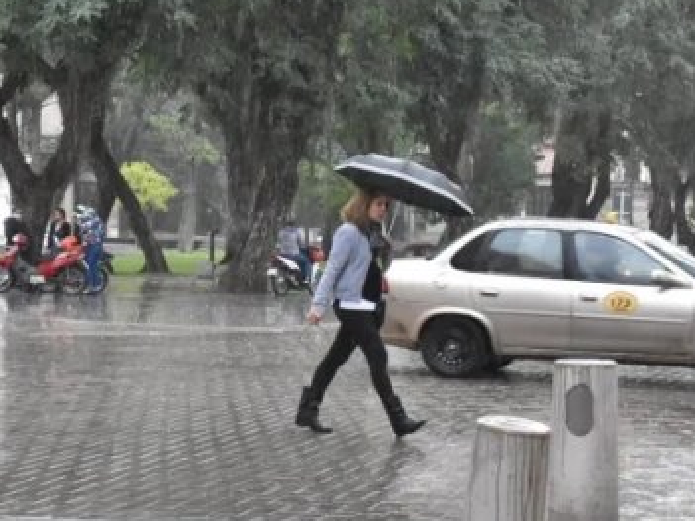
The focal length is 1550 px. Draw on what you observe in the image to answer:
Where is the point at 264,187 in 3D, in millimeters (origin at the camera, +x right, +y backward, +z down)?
(-1700, -31682, -1498)

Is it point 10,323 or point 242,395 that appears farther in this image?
point 10,323

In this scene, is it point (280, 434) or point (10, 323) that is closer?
point (280, 434)

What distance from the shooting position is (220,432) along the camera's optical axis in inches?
437

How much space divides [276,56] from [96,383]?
16.0m

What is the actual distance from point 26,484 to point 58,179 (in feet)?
76.5

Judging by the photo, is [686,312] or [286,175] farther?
[286,175]

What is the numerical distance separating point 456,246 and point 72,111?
1625cm

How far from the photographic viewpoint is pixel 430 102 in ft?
117

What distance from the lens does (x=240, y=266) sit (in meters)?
31.9

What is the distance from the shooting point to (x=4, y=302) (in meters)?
26.6

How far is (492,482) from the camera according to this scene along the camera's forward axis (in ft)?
18.5

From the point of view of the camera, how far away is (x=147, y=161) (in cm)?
7126

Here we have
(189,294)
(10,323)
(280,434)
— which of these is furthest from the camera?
(189,294)

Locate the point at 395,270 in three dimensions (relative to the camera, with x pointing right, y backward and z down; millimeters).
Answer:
(481, -15696, 100)

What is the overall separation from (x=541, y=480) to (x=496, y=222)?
9858mm

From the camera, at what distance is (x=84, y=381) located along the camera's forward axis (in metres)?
14.4

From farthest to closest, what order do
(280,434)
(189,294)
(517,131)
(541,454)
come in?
(517,131)
(189,294)
(280,434)
(541,454)

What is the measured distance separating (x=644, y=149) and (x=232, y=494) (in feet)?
130

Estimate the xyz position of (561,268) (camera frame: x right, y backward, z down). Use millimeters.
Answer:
(2073, -15029, 77)

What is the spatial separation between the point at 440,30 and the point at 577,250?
18.1 m

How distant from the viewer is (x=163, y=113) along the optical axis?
6226 cm

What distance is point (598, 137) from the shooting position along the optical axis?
145 ft
